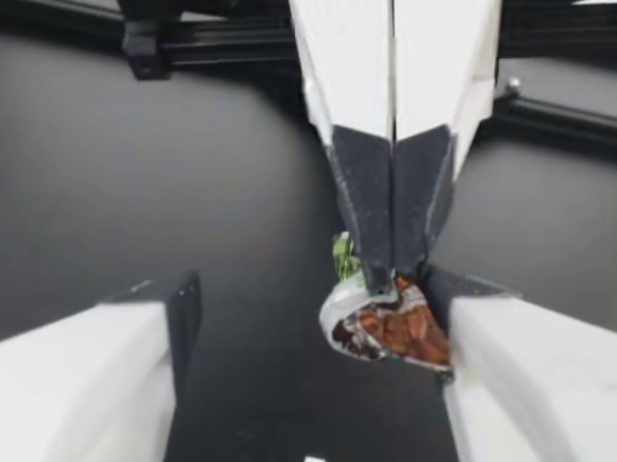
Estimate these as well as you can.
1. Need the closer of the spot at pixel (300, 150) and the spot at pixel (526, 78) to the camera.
The spot at pixel (300, 150).
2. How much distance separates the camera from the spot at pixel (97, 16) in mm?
602 mm.
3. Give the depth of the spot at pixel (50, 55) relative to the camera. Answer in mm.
577 mm.
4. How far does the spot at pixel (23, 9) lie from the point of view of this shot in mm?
608 mm.
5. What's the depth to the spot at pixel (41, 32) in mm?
602 mm.
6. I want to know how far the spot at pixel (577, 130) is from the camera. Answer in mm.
588 mm.
